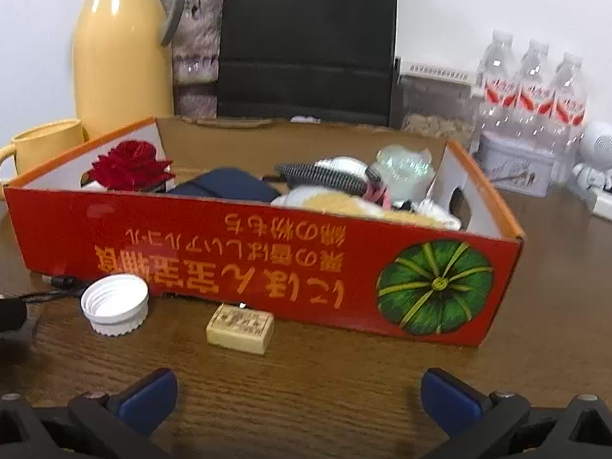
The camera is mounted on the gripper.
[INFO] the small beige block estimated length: 3.4 centimeters
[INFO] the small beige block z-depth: 19.3 centimeters
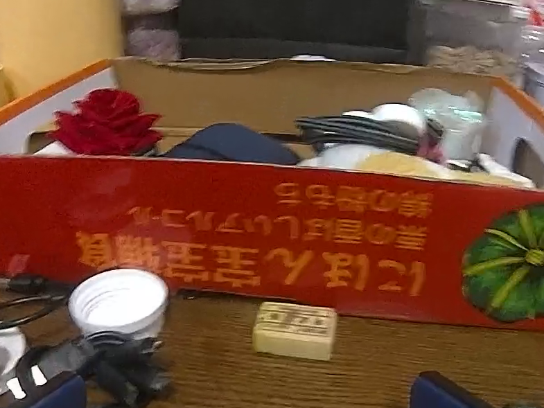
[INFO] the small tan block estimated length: 3.2 centimeters
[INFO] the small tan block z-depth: 20.1 centimeters
